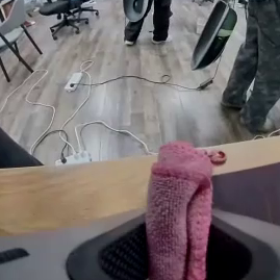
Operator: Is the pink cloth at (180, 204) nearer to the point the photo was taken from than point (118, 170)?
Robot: Yep
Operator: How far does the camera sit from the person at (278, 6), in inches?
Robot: Approximately 14.7 in
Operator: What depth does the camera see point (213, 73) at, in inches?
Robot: Approximately 52.8 in
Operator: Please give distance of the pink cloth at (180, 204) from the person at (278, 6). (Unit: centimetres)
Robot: Approximately 88.1 cm
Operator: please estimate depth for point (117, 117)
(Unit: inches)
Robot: Approximately 46.1 in
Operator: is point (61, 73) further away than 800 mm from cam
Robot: Yep
